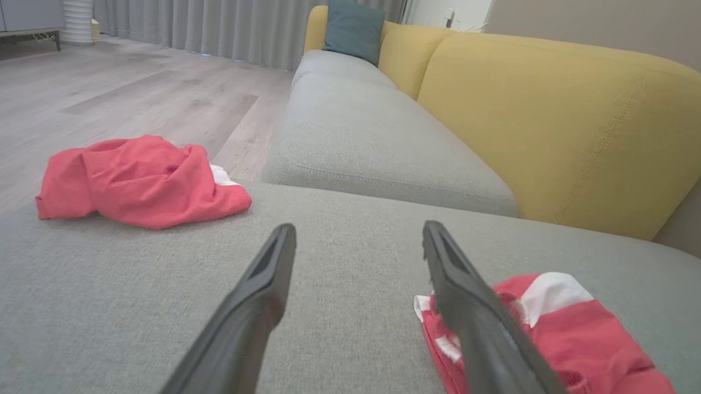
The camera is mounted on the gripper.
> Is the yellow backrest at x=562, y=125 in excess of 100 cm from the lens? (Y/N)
N.
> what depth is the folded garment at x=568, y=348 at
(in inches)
9.2
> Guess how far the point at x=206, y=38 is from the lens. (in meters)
3.312
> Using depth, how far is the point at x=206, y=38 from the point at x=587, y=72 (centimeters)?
356.8
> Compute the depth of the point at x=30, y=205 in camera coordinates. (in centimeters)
32.5
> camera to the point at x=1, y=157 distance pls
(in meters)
1.012
